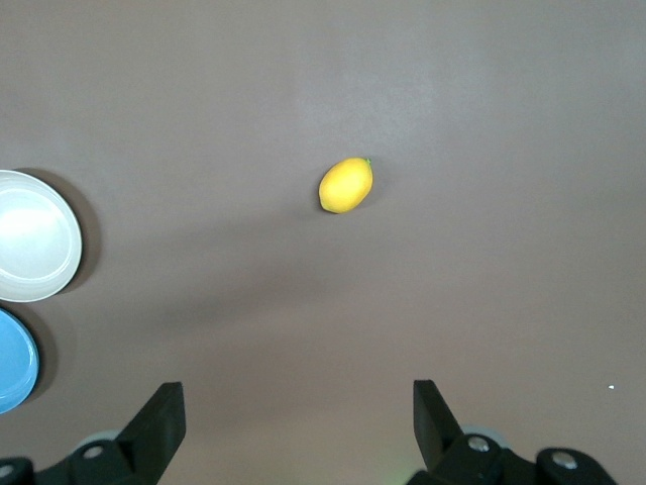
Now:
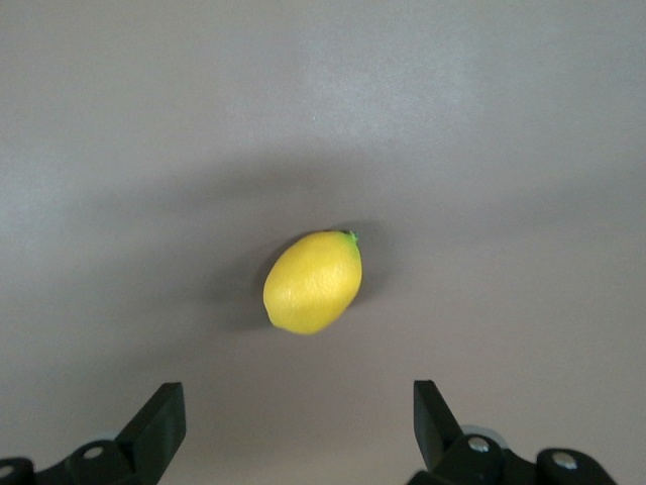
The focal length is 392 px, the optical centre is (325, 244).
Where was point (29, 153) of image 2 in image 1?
[191, 113]
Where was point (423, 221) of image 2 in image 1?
[407, 157]
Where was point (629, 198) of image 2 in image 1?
[521, 147]
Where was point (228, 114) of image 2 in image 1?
[302, 94]
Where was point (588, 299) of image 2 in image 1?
[502, 206]
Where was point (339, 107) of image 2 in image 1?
[362, 92]
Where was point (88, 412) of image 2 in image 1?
[204, 273]
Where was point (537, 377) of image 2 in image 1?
[474, 255]
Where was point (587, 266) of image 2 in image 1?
[500, 186]
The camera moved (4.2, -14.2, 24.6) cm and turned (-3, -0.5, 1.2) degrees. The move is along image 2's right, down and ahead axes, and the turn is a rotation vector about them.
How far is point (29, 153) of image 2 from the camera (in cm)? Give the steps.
In image 1: (191, 113)
Lens distortion: small
With the camera's turn undone = (191, 113) rotated by (3, 0.5, -1.2) degrees = (189, 93)
Shift in x = 189 − 29 = 160 px
Pixels from centre = 189 − 325 = -136 px
Depth = (focal length × move right − pixels from centre × move ahead) ÷ shift = (392 × 4.2 − (-136) × 24.6) ÷ 160 = (1646.4 − (-3345.6)) ÷ 160 = 4992 ÷ 160 = 31.2 cm
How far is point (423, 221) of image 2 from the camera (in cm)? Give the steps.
In image 1: (407, 157)
Lens distortion: small
With the camera's turn undone = (407, 157) rotated by (3, 0.5, -1.2) degrees = (410, 133)
Shift in y = 133 − 221 = -88 px
Pixels from centre = 133 − 244 = -111 px
Depth = (focal length × move down − pixels from centre × move ahead) ÷ shift = (392 × (-14.2) − (-111) × 24.6) ÷ (-88) = (-5566.4 − (-2730.6)) ÷ (-88) = -2835.8 ÷ (-88) = 32.2 cm
